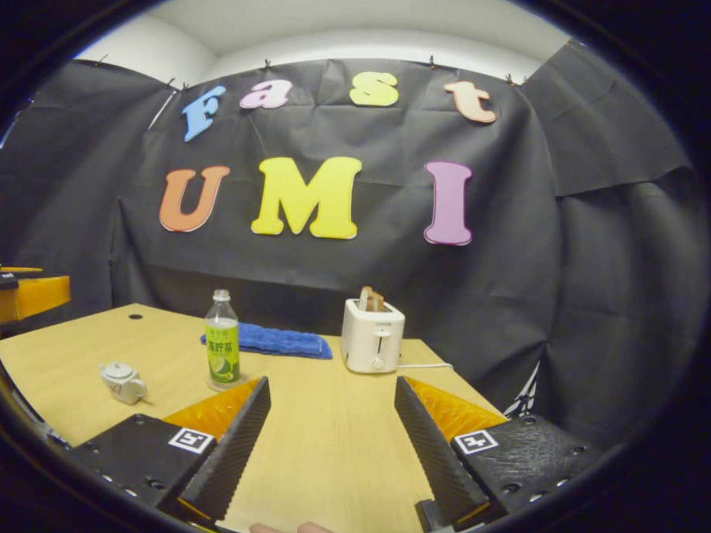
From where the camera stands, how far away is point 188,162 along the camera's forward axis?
0.812 metres

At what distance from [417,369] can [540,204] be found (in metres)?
0.747

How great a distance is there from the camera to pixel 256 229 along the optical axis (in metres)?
0.792

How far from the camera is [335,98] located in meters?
0.782

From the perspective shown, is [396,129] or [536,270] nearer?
[536,270]

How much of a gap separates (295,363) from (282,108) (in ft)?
3.388

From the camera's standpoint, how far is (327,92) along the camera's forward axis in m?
0.784

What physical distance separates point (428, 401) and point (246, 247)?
0.803 meters

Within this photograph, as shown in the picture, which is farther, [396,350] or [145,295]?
[145,295]

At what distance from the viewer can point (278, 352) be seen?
0.602 metres

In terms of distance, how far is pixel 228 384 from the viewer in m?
0.390

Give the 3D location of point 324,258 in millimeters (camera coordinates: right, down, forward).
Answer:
(-96, -29, 787)

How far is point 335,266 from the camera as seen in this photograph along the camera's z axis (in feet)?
2.579

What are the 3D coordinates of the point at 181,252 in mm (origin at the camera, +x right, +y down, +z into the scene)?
(-650, -63, 781)

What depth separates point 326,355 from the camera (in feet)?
2.039

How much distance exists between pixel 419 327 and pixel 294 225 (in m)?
0.560

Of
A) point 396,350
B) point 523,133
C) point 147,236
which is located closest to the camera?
point 396,350

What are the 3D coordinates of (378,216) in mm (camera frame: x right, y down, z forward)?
(73, -178, 780)

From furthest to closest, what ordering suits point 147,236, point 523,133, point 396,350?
point 147,236 → point 523,133 → point 396,350

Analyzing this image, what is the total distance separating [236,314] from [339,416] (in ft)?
1.906

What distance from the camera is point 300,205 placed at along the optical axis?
0.786m

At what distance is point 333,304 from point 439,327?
1.194ft

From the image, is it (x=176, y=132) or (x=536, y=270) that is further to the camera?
(x=176, y=132)
